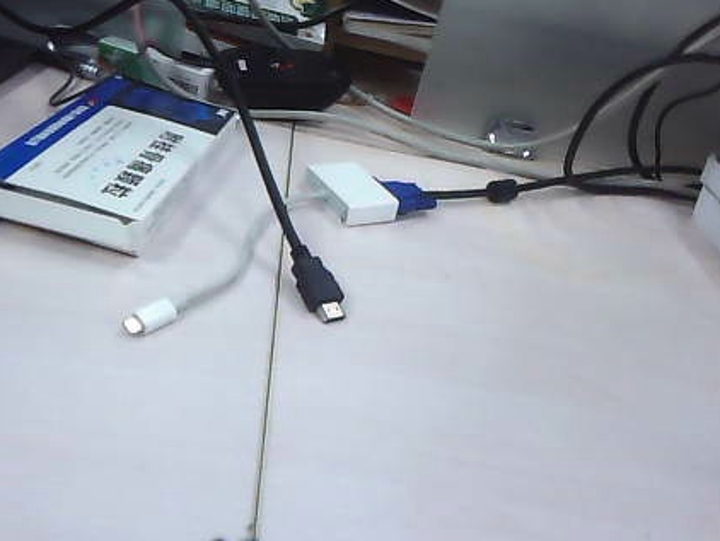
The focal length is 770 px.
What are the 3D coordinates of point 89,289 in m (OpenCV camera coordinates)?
(-0.130, 0.009, 0.365)

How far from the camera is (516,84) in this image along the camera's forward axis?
0.64 metres

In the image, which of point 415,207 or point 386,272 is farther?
point 415,207

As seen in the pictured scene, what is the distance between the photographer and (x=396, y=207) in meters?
0.50

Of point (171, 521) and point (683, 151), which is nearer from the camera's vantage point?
point (171, 521)

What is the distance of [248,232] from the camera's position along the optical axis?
0.44 metres

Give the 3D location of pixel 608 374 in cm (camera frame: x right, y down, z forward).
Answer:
(12.9, 5.4, 41.5)

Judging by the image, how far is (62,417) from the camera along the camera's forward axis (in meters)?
0.30

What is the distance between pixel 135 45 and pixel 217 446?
0.40 metres

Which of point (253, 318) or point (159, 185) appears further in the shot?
point (159, 185)

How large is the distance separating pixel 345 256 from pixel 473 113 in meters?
0.26

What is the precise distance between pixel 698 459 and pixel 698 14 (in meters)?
0.37

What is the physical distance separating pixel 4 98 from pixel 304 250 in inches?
10.16

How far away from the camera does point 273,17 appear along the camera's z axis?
25.40 inches

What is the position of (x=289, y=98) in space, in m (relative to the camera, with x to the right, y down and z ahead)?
(-0.056, -0.136, 0.606)

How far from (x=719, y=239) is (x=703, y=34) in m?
0.15

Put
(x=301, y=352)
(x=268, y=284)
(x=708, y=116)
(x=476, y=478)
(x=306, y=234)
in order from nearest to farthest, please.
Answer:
(x=476, y=478) < (x=301, y=352) < (x=268, y=284) < (x=306, y=234) < (x=708, y=116)

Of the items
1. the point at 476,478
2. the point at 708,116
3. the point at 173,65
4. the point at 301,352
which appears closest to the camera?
the point at 476,478

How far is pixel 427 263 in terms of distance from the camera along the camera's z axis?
0.47 metres

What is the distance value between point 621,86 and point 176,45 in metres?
0.35

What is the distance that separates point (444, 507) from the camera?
307 millimetres

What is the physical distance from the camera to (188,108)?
0.52 meters

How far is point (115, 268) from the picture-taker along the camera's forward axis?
0.38 metres
